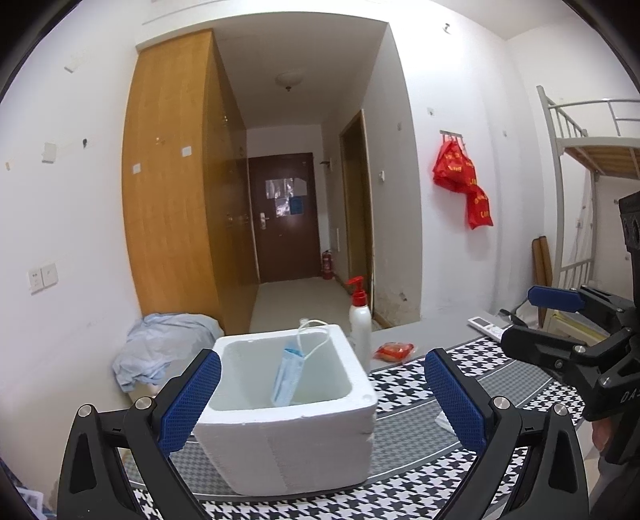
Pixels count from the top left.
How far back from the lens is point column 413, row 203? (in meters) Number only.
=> 1.452
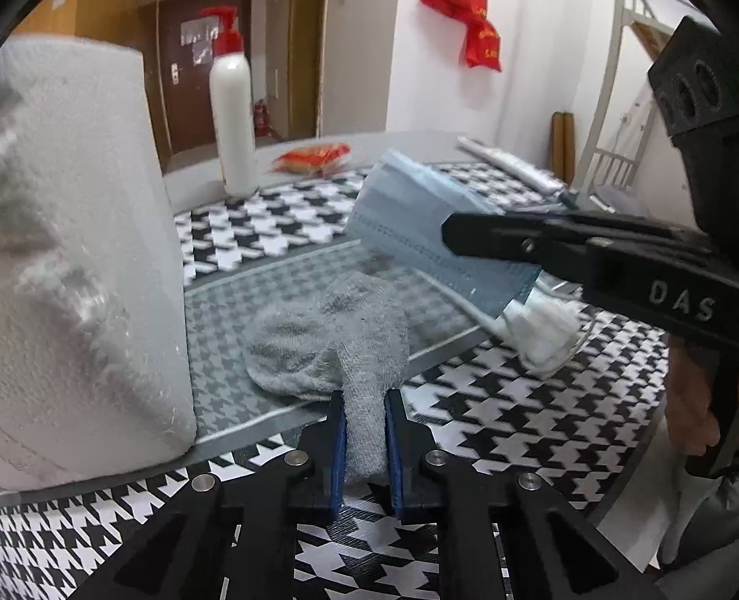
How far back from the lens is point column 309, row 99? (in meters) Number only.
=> 2.205
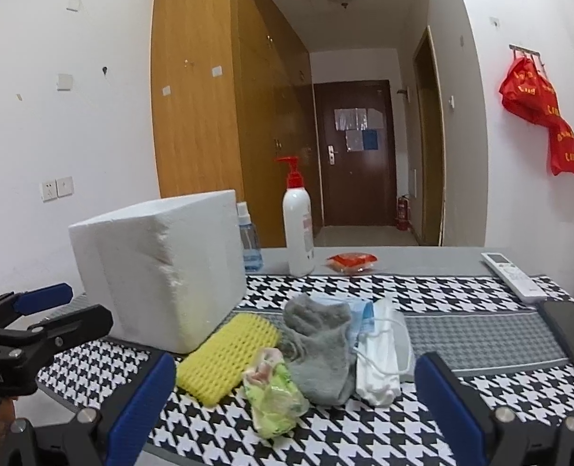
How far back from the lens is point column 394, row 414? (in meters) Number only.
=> 0.185
